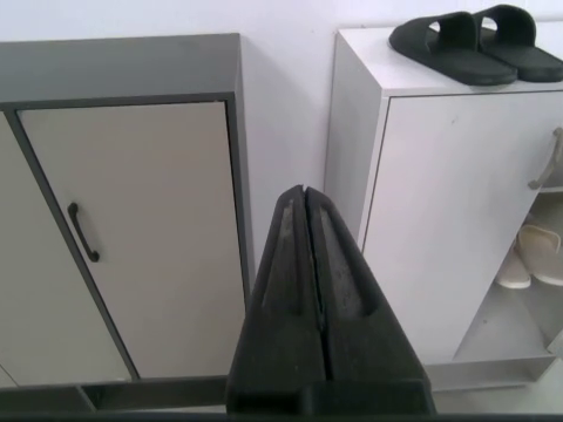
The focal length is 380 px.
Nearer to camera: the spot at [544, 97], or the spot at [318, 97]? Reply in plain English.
the spot at [544, 97]
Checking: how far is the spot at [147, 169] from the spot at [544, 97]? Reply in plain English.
The distance is about 53.3 cm.
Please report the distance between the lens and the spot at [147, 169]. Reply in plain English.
Depth: 50.5 cm.
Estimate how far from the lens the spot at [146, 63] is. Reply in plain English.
It's about 54.6 cm away.
